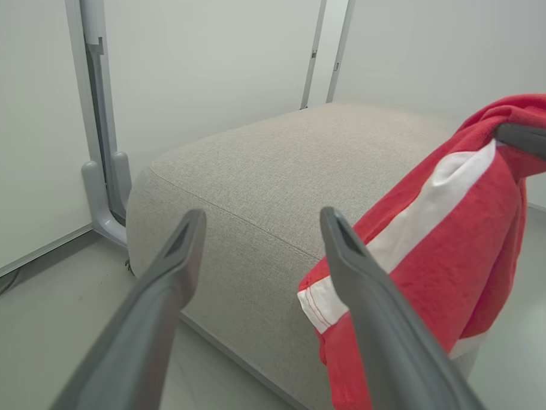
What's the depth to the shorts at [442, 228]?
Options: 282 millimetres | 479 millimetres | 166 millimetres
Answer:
166 millimetres
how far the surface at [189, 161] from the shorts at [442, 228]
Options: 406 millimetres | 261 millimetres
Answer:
406 millimetres
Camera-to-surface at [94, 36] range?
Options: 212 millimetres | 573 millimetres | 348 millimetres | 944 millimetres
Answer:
573 millimetres
